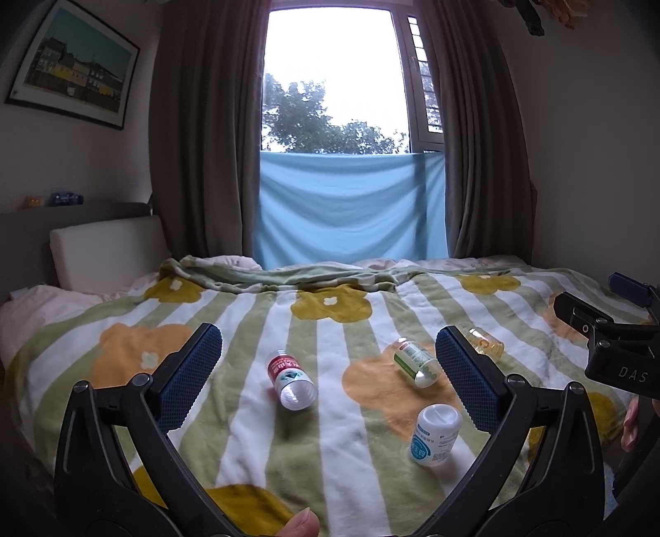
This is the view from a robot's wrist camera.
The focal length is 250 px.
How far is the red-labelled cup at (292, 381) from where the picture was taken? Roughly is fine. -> It's roughly 35 cm from the lens.
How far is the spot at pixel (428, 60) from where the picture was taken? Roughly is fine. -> It's roughly 109 cm from the lens.
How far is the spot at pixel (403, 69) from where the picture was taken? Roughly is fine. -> It's roughly 122 cm from the lens.
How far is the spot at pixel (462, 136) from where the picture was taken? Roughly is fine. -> It's roughly 113 cm from the lens.
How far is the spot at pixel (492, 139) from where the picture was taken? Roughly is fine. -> It's roughly 111 cm from the lens.
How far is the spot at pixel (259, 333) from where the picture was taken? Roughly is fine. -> It's roughly 60 cm from the lens.
